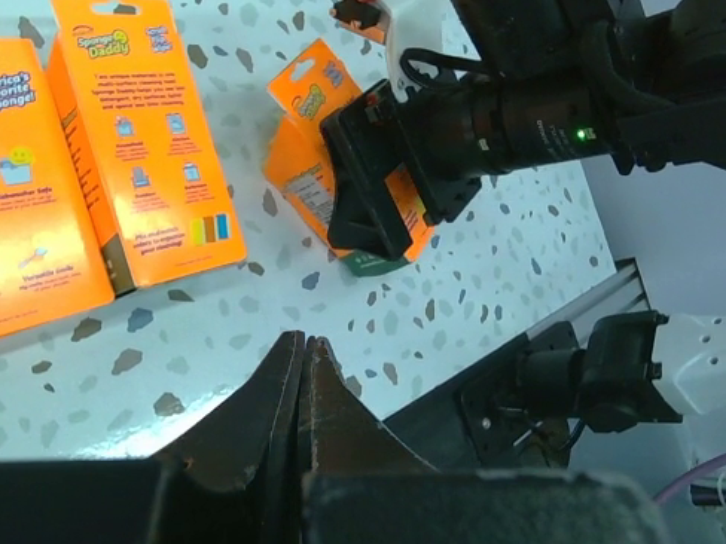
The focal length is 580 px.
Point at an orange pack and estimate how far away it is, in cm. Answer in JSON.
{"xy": [146, 164], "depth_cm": 31.1}
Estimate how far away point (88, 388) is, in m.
0.334
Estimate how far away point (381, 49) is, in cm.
54.7
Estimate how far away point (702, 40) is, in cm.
24.1
